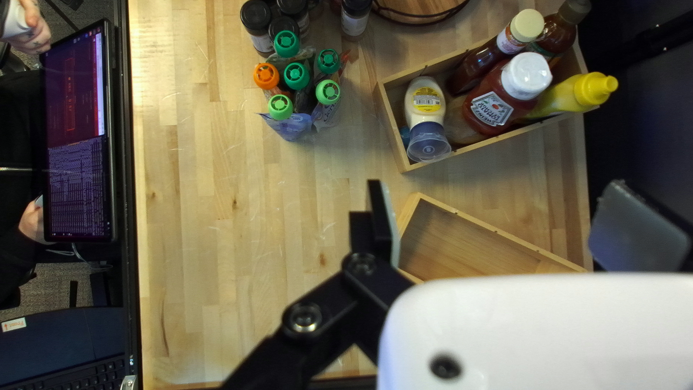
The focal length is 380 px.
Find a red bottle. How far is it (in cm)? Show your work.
Pixel: (499, 102)
Edges: (488, 73), (527, 112)
Span in pixels = √((527 − 488)² + (112 − 73)²) = 55 px
True span ≈ 7.1 cm
Depth = focal length × true span / span in pixels = 380 × 7.1 / 55 = 49.1 cm
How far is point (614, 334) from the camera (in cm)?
6.8
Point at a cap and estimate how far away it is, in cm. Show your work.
Pixel: (525, 73)
Edges: (512, 59), (540, 92)
Span in pixels = √((540 − 512)² + (92 − 59)²) = 43 px
True span ≈ 5.2 cm
Depth = focal length × true span / span in pixels = 380 × 5.2 / 43 = 46.0 cm
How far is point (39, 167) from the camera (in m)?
0.761
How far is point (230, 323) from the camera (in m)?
0.627
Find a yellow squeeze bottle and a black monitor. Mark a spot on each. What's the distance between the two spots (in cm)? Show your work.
Yellow squeeze bottle: at (576, 95), depth ≈ 47.4 cm
Black monitor: at (78, 189), depth ≈ 64.8 cm
Gap in the image plane ≈ 75.1 cm
Depth gap = 64.8 − 47.4 = 17.4 cm
Distance = √(gap in the image plane² + depth gap²) = √(75.1² + 17.4²) = 77.1 cm
